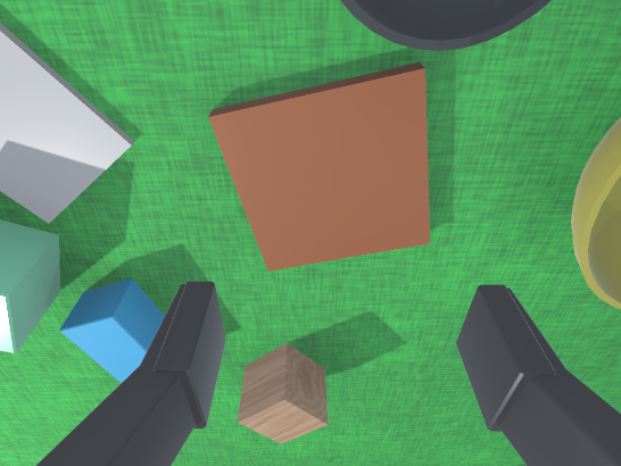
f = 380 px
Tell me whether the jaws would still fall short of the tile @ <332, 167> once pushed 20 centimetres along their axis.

no

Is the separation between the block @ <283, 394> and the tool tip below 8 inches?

yes

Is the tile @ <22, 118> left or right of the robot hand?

The answer is left.

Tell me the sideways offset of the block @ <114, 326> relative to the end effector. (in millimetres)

From here, 110 millimetres to the left.

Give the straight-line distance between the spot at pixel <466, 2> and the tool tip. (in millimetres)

Around 109 millimetres, I'd say.

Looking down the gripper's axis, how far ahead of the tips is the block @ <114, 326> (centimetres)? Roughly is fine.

5 centimetres ahead.

